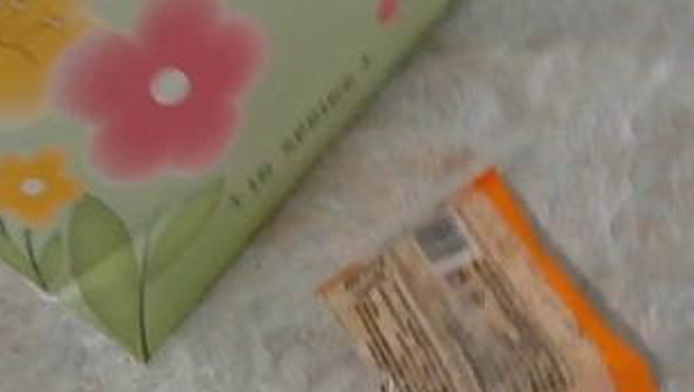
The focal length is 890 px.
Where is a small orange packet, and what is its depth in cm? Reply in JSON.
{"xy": [494, 356], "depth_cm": 25.7}
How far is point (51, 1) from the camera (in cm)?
24.0
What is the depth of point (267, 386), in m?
0.316
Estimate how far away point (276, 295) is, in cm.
33.5
